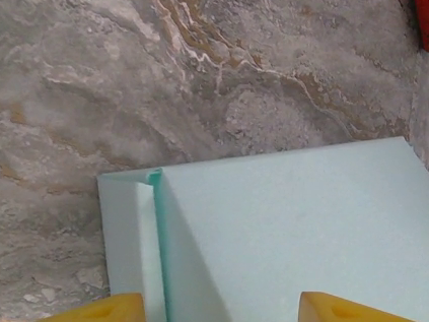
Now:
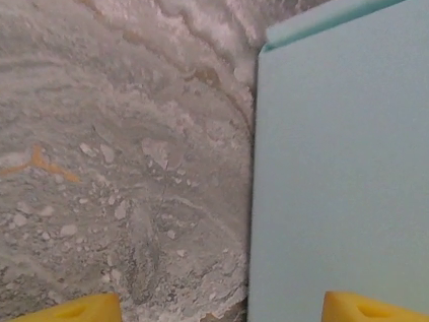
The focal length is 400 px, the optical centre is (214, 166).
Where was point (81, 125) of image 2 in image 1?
[22, 280]
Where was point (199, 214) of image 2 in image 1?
hidden
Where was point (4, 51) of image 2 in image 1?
out of view
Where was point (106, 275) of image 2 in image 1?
out of view
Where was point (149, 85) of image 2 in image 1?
[77, 224]
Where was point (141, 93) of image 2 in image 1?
[71, 234]
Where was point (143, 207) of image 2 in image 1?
out of view
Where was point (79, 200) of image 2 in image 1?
out of view
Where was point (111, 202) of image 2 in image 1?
out of view
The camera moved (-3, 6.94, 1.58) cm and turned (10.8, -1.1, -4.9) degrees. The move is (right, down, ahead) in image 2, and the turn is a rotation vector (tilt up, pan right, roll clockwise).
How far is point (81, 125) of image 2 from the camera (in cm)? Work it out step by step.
Same point in image 1: (22, 280)
Lens distortion: small
Without the rotation = (22, 280) rotated by (-10.8, 1.1, 4.9) degrees = (5, 347)
Shift in y = 347 - 125 = 222 px
Pixels from centre = 347 - 166 = 181 px
Depth = (focal length * move down - pixels from centre * move ahead) / shift = (400 * 6.94 - 181 * 1.58) / 222 = (2776 - 285.98) / 222 = 2490.02 / 222 = 11.2 cm
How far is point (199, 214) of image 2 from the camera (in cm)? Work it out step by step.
Same point in image 1: hidden, so can't triangulate
Depth: about 13.2 cm
